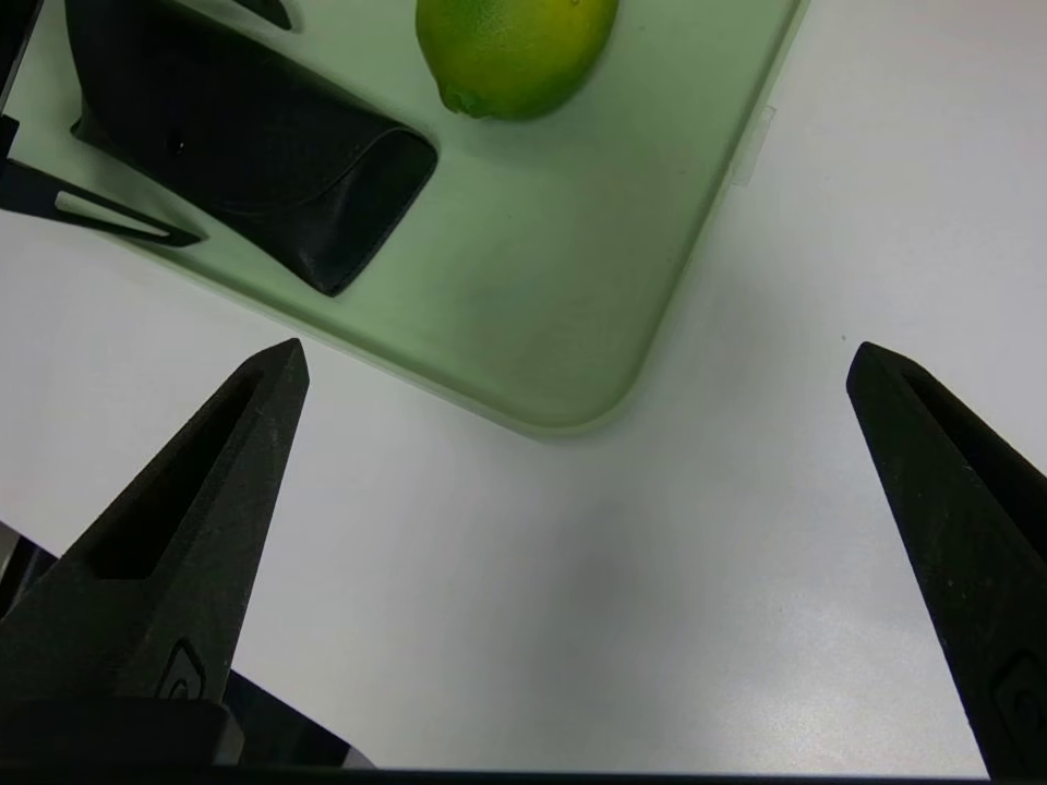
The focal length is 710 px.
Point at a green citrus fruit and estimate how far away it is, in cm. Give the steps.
Pixel: (510, 50)
Edge pixels: (425, 59), (596, 59)
Apparent span = 596 − 425 = 171 px
Actual span ≈ 5.7 cm
Distance from the camera = focal length × actual span / apparent span = 710 × 5.7 / 171 = 23.7 cm
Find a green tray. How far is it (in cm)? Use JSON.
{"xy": [505, 303], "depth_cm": 27.1}
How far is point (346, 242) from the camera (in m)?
0.272
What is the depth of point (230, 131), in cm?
26.7
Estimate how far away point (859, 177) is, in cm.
24.4
